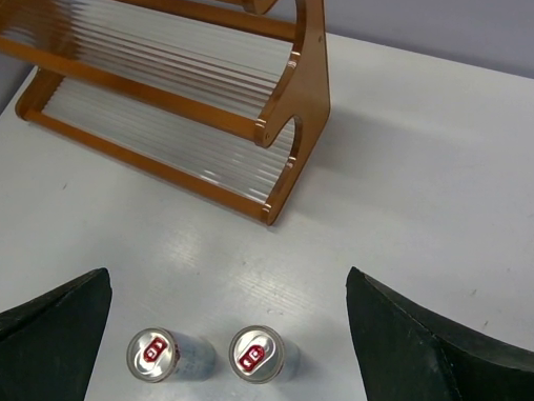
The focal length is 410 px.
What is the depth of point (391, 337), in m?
0.10
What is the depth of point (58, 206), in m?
0.65
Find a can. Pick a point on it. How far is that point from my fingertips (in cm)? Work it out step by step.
Where the fingertips would meet: pixel (225, 279), depth: about 14.9 cm
Can: pixel (161, 354), depth: about 39.4 cm
Forward = object depth - fingertip depth = 39.4 - 14.9 = 24.5 cm
Right of the fingertips: about -7.0 cm
Down from the fingertips: about 10.2 cm
Total distance = sqrt(forward^2 + right^2 + down^2) = sqrt(24.5^2 + (-7.0)^2 + 10.2^2) = 27.4 cm
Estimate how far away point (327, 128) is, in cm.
57.7
